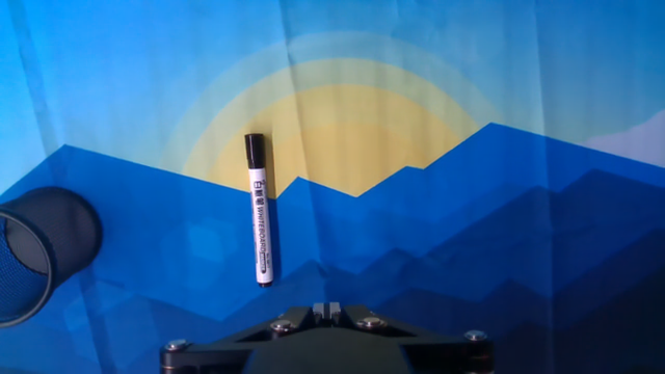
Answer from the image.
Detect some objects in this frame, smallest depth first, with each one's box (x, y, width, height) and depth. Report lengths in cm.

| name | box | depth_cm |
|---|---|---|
| black mesh pen holder | [0, 187, 102, 140] | 34.5 |
| whiteboard marker | [245, 134, 28, 154] | 41.7 |

